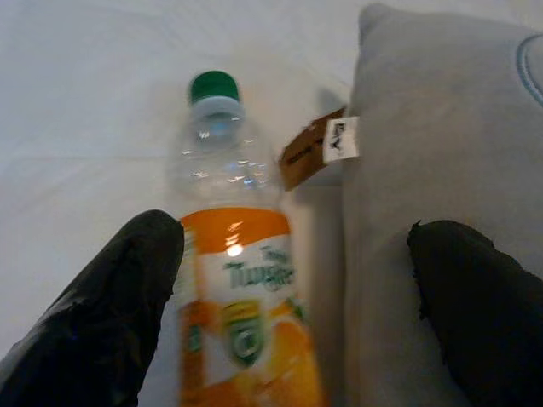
the spot at [274, 312] z-depth: 5.6 inches.
the grey cushion at [441, 145] depth: 4.6 inches.
viewer distance to the spot at [284, 62]: 10.1 inches.
